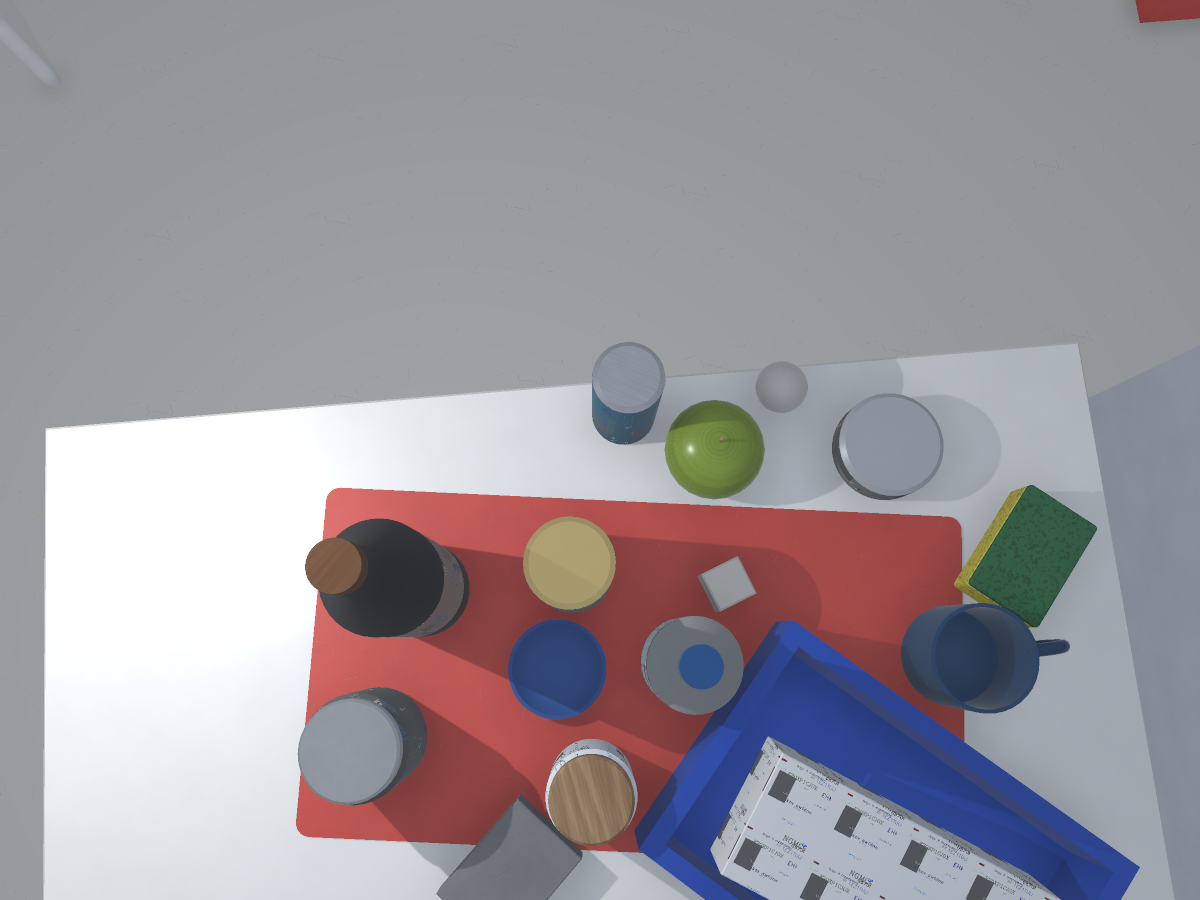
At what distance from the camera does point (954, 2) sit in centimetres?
197.4

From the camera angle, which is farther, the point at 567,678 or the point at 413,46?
the point at 413,46

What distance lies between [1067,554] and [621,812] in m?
0.404

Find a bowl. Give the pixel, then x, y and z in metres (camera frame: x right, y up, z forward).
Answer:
(557, 669), at (-0.034, -0.177, 0.834)

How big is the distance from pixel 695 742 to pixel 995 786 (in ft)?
0.731

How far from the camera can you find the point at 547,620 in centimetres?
83.1

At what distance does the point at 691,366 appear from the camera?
1844 millimetres

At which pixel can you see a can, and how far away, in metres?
[569, 564], 0.732 metres

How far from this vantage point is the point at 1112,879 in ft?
2.435

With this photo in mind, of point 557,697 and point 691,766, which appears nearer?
point 691,766

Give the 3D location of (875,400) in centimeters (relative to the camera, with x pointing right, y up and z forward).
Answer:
(22.5, 4.0, 84.5)

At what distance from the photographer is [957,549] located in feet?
2.815

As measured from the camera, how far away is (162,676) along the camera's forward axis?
83.6 cm

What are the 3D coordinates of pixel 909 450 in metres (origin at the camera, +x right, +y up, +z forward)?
(0.250, 0.000, 0.837)

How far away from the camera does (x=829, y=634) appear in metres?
0.845

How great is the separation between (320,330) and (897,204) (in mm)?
1073

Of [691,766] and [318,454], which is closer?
[691,766]

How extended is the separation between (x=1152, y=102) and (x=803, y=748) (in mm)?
1672

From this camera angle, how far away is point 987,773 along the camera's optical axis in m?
0.754
